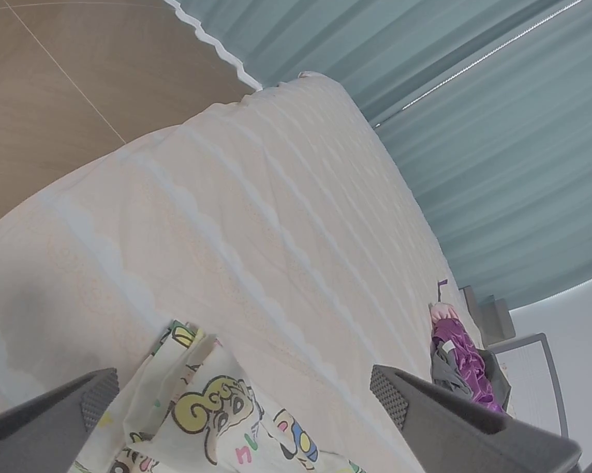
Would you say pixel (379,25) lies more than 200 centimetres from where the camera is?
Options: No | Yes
No
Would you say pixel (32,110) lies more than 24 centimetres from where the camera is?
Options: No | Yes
Yes
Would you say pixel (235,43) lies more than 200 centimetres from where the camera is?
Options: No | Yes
No
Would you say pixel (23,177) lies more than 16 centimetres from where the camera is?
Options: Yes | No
Yes
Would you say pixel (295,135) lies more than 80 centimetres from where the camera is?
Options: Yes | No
No
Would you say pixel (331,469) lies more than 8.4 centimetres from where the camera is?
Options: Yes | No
Yes
